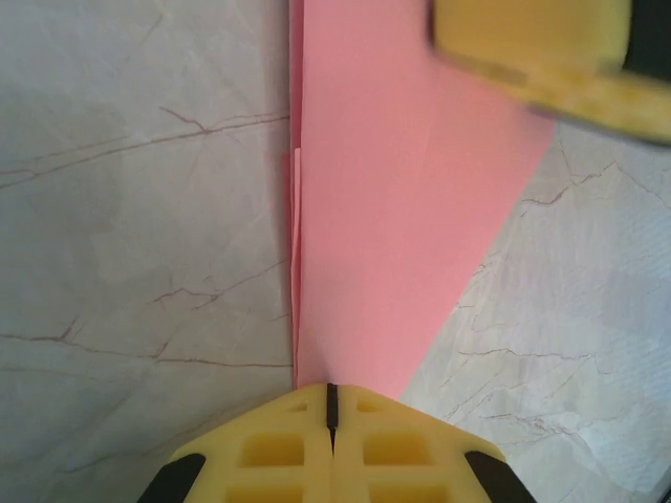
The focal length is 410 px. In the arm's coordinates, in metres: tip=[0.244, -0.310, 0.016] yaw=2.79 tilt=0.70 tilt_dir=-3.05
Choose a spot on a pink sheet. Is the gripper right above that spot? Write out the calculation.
Pink sheet: at (415, 161)
Going straight down, the gripper lands at: (324, 402)
Offset right in the image ≈ 0.026 m
Offset up in the image ≈ 0.055 m
Image right, in the arm's axes = (cos(yaw), sin(yaw)) = (cos(2.79), sin(2.79)) = (-0.939, 0.344)
Image up, in the arm's axes = (-sin(yaw), cos(yaw)) = (-0.344, -0.939)
Move = offset right · image right + offset up · image up = 0.026 · (-0.939, 0.344) + 0.055 · (-0.344, -0.939) = (-0.043, -0.043) m
New position = tip + move = (0.244, -0.310) + (-0.043, -0.043) = (0.201, -0.353) m
Length of the move = √((-0.043)² + (-0.043)²) = 0.061 m
Lined up (within 0.02 m)? 0.061 ≥ 0.02, so no
